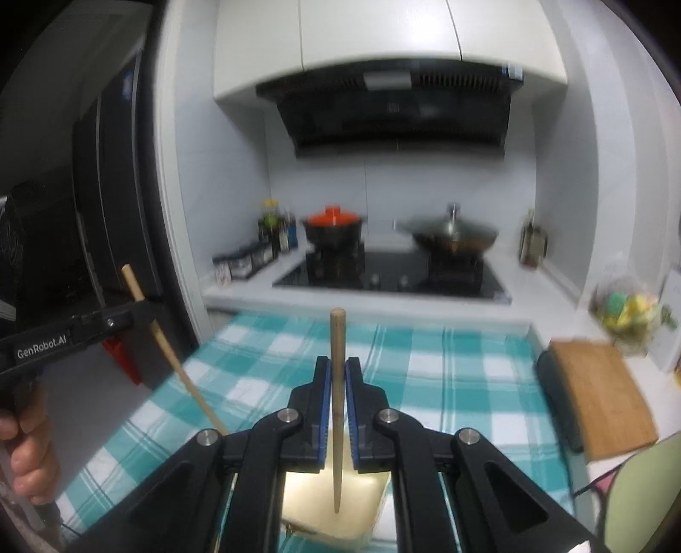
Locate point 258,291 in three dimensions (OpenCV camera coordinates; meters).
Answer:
(-0.252, -0.010, 0.818)

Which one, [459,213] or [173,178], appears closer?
[173,178]

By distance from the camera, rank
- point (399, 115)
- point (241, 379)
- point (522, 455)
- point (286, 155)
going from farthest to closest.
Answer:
point (286, 155)
point (399, 115)
point (241, 379)
point (522, 455)

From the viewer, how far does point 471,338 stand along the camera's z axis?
0.586 m

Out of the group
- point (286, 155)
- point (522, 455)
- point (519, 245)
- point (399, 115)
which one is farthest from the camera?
point (286, 155)

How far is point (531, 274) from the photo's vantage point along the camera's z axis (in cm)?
78.9

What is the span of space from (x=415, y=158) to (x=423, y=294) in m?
0.617

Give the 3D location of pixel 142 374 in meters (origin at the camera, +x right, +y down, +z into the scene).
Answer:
(-1.306, 0.545, 1.349)

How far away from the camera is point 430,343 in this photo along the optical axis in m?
0.594

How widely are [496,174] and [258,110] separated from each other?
1.113m

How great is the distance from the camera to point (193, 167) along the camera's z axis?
712 mm

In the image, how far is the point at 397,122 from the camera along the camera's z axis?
78.9 centimetres

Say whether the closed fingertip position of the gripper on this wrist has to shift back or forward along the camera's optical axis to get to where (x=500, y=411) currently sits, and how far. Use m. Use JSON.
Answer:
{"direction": "forward", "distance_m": 0.254}

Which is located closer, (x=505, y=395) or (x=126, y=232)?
(x=505, y=395)

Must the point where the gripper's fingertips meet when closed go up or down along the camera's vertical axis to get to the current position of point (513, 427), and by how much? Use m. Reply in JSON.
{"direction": "down", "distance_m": 0.201}

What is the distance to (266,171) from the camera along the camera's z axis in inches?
44.83

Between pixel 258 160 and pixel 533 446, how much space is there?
53.35 inches

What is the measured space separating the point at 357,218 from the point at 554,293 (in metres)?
0.741

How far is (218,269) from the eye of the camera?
2.746ft

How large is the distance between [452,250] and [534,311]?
306 mm

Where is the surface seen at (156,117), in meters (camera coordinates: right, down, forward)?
(-0.549, -0.539, 0.515)

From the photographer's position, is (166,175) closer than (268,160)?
Yes

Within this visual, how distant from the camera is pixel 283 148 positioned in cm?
109.0

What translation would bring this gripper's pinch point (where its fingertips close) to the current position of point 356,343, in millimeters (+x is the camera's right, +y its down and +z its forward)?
(49, 82, 497)

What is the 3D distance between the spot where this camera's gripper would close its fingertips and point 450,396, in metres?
0.415

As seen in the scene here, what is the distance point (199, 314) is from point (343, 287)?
0.510 metres

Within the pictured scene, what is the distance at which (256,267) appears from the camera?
984mm
